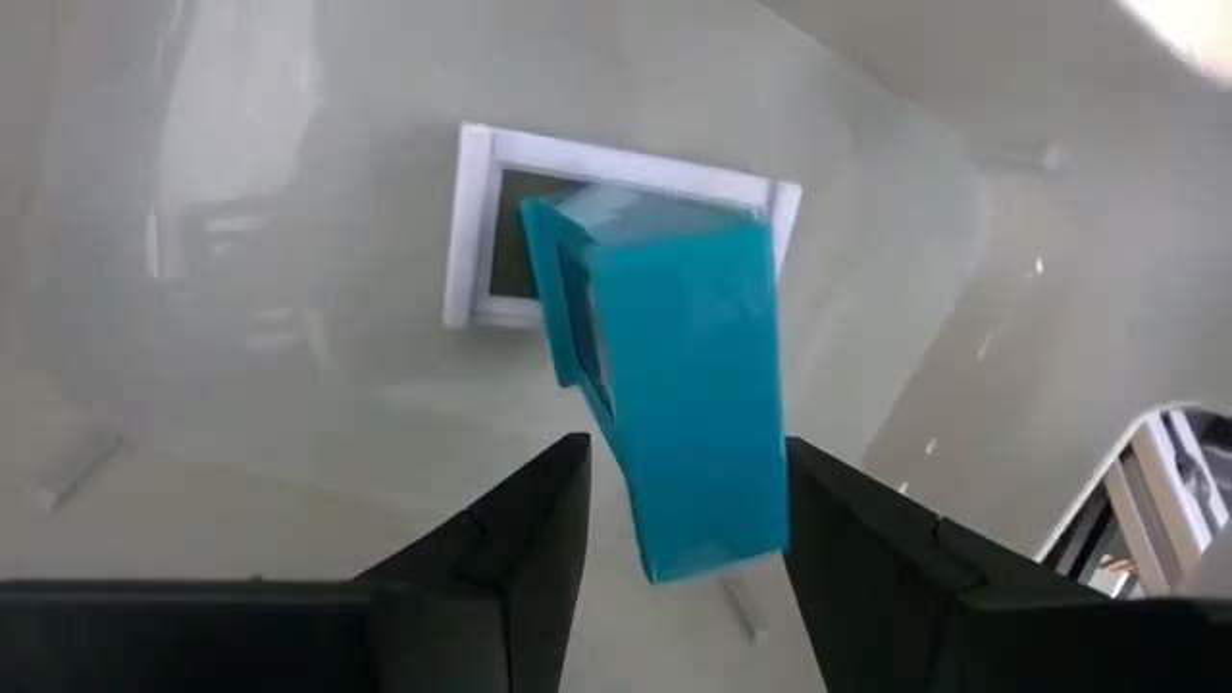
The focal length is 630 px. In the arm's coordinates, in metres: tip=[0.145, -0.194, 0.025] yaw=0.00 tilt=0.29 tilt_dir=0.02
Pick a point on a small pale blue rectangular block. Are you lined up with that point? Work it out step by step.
Small pale blue rectangular block: at (651, 262)
Going straight down, the gripper lands at: (622, 387)
Offset right in the image ≈ -0.016 m (as if seen from straight overhead; perspective puts the point's pixel right of the landing spot)
Offset up in the image ≈ 0.042 m
Image right, in the arm's axes = (cos(yaw), sin(yaw)) = (cos(0.00), sin(0.00)) = (1.000, 0.000)
Image up, in the arm's axes = (-sin(yaw), cos(yaw)) = (0.000, 1.000)
Move = offset right × image right + offset up × image up = -0.016 × (1.000, 0.000) + 0.042 × (0.000, 1.000) = (-0.016, 0.042) m
Target = tip + move = (0.145, -0.194) + (-0.016, 0.042) = (0.129, -0.152) m
Length of the move = √((-0.016)² + 0.042²) = 0.045 m
Lined up (within 0.02 m)? 0.045 ≥ 0.02, so no
